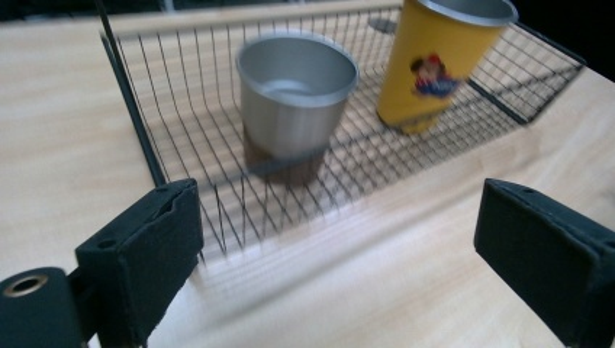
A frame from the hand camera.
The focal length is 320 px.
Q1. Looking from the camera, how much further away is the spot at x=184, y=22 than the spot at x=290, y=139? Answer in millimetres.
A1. 177

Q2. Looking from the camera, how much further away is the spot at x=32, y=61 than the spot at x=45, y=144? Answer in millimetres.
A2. 58

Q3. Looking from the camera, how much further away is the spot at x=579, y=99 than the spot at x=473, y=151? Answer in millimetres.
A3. 96

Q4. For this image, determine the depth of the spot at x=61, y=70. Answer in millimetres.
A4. 291

